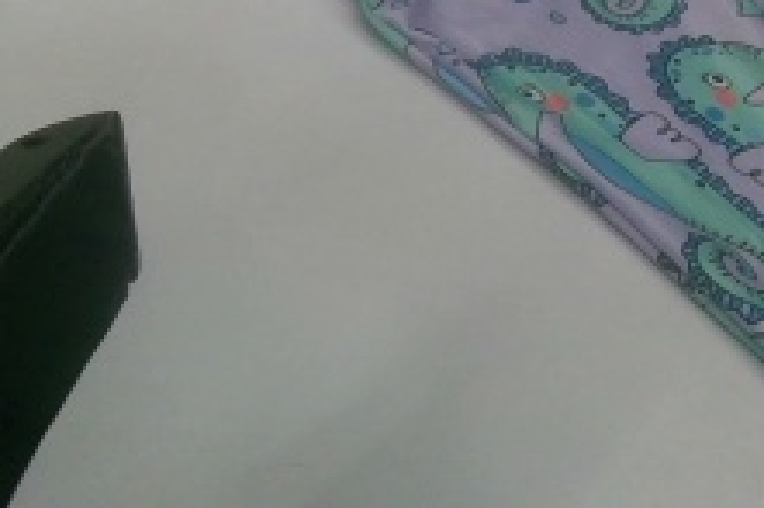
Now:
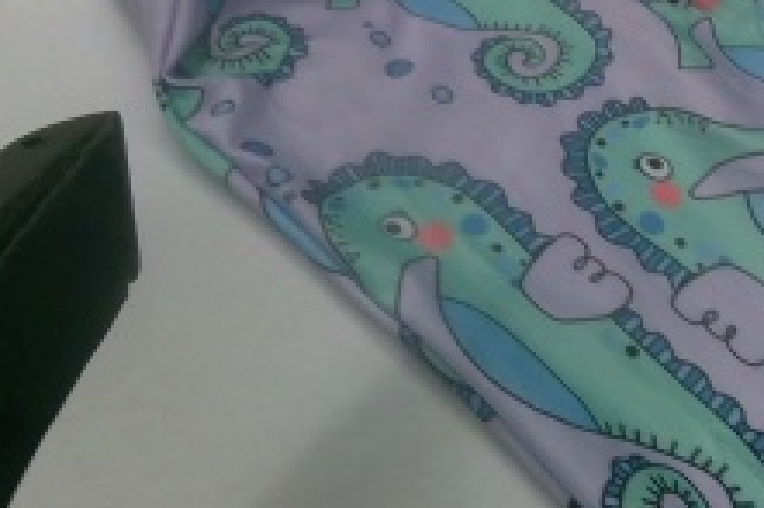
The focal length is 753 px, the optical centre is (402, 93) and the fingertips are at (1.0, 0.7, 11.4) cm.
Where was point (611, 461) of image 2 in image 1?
[688, 233]
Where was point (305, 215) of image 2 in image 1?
[468, 75]
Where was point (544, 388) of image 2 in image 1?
[642, 192]
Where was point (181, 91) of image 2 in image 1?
out of view
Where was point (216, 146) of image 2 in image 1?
[397, 28]
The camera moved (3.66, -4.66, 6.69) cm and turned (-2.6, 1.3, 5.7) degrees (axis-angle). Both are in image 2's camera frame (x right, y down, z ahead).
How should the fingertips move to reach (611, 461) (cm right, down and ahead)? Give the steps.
Same point in image 1: (688, 233)
Lens distortion: small
Without the rotation = (688, 233) rotated by (2.6, -1.3, -5.7) degrees = (677, 169)
Shift in y = 169 - 461 = -292 px
Pixels from centre = 169 - 93 = 76 px
Depth = (focal length * move down - pixels from centre * move ahead) / shift = (753 * (-4.66) - 76 * 6.69) / (-292) = (-3508.98 - 508.44) / (-292) = -4017.42 / (-292) = 13.8 cm
Right of the camera = (x - centre x) * depth / focal length = (611 - 402) * 13.8 / 753 = 3.8 cm
Down from the camera = (y - centre y) * depth / focal length = (461 - 93) * 13.8 / 753 = 6.7 cm
Offset = (right, down, depth) - fingertips = (3.8, 6.7, 13.8) - (1.0, 0.7, 11.4) = (2.8, 6.0, 2.4) cm
Between the fingers? no
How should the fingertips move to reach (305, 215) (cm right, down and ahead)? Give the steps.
Same point in image 1: (468, 75)
Lens distortion: small
Without the rotation = (468, 75) rotated by (2.6, -1.3, -5.7) degrees = (447, 35)
Shift in y = 35 - 215 = -180 px
Pixels from centre = 35 - 93 = -58 px
Depth = (focal length * move down - pixels from centre * move ahead) / shift = (753 * (-4.66) - (-58) * 6.69) / (-180) = (-3508.98 - (-388.02)) / (-180) = -3120.96 / (-180) = 17.3 cm
Right of the camera = (x - centre x) * depth / focal length = (305 - 402) * 17.3 / 753 = -2.2 cm
Down from the camera = (y - centre y) * depth / focal length = (215 - 93) * 17.3 / 753 = 2.8 cm
Offset = (right, down, depth) - fingertips = (-2.2, 2.8, 17.3) - (1.0, 0.7, 11.4) = (-3.2, 2.1, 5.9) cm
Between the fingers? no
